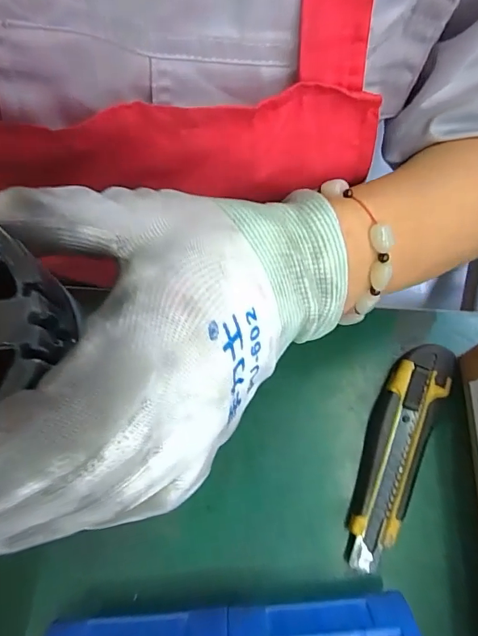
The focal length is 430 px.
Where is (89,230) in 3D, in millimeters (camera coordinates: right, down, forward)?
(-47, -28, 136)

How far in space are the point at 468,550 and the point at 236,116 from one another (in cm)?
30.5

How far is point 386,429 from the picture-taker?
30.4 centimetres

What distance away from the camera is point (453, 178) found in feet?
0.77

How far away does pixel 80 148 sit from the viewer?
17.3 centimetres

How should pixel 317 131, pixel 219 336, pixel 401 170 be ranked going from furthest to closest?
pixel 401 170 > pixel 317 131 > pixel 219 336

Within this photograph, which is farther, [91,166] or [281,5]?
[91,166]

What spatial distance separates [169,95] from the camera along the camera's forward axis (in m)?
0.18

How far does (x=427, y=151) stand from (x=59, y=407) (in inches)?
9.10

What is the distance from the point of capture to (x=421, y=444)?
0.30m

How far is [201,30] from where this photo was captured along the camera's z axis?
0.518 feet

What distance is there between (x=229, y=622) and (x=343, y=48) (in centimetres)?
29.3

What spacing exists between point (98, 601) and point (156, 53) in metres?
0.32

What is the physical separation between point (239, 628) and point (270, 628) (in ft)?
0.06

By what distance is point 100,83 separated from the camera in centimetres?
18.0

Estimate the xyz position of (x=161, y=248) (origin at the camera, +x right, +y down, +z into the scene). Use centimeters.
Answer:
(-2.4, -2.1, 13.2)

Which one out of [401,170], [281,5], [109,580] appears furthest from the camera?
[109,580]

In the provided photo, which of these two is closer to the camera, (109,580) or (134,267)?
(134,267)

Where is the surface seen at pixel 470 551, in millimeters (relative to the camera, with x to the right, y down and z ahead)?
(155, 156, 290)

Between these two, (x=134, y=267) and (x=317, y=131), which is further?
(x=317, y=131)

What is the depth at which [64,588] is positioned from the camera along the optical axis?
28.7 centimetres

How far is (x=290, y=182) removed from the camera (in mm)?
188

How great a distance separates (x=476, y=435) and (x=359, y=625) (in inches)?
5.65
